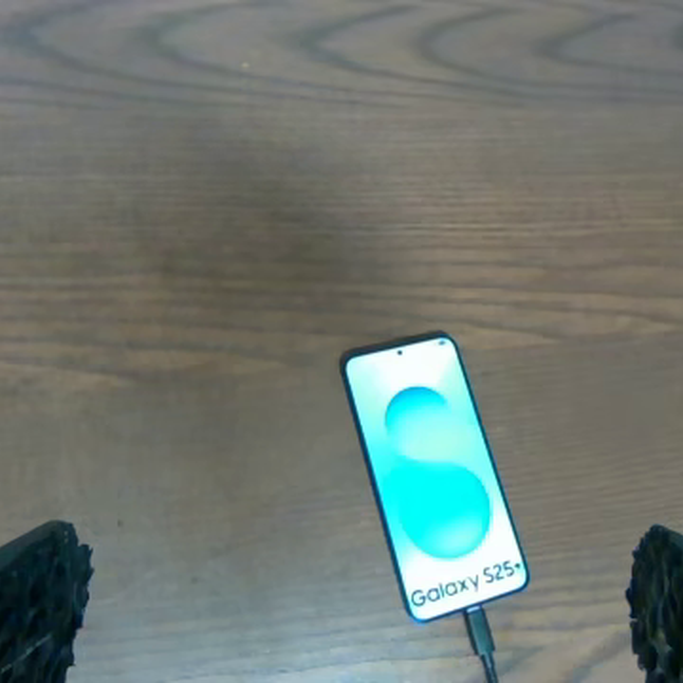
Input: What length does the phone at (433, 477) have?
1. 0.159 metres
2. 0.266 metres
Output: 1
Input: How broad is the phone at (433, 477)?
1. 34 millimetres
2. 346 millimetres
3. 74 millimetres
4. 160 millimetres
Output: 3
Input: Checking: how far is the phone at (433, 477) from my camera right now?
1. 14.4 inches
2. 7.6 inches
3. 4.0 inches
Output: 1
